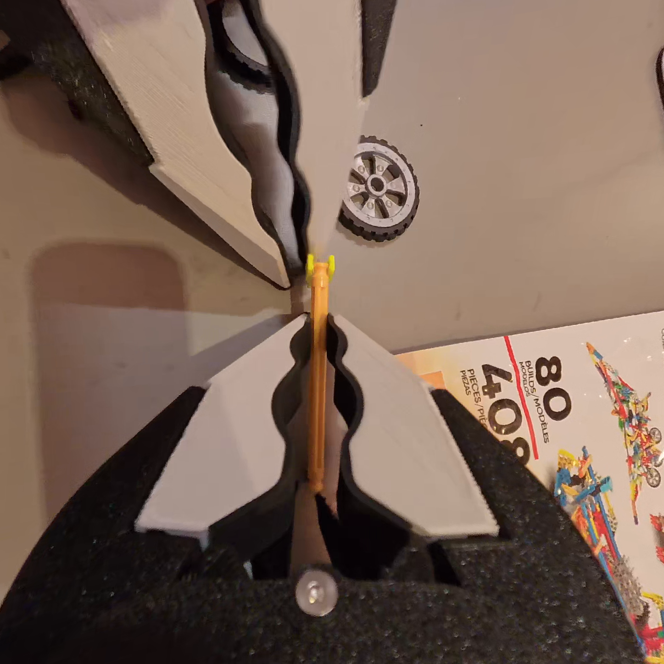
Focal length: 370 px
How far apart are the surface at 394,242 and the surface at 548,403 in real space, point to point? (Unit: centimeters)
Around 10.9 cm.
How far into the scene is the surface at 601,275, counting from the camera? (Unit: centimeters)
Somewhere near 22.3 cm.
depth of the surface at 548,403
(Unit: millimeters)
Its depth is about 183 mm.
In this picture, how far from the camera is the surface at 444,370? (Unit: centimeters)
Estimated at 16.3 cm.
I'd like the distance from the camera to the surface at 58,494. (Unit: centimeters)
I'd estimate 11.6 cm.
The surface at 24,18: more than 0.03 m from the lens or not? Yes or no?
Yes.
